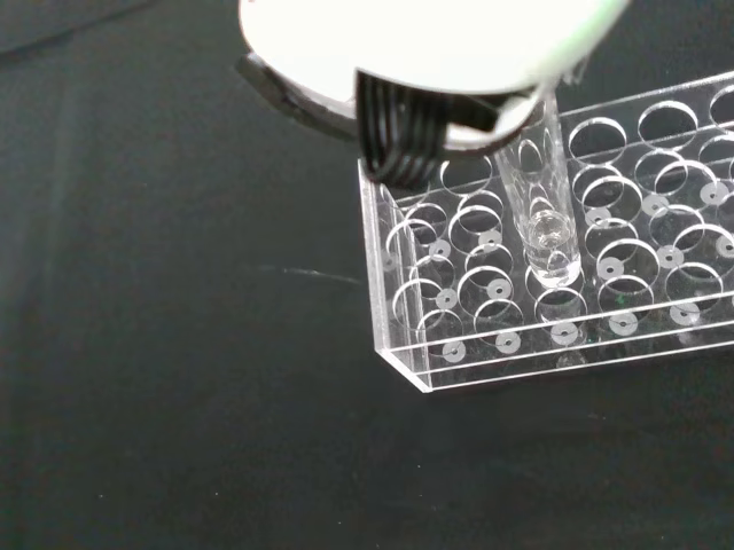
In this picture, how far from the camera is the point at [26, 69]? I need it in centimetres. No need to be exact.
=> 47 cm
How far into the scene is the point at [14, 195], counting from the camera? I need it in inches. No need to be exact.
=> 17 in
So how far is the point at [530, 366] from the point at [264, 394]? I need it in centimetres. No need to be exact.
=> 13 cm
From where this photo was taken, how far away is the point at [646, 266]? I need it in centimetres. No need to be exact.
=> 30 cm
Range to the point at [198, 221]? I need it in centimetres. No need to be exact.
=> 38 cm
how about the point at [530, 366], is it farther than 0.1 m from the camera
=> yes
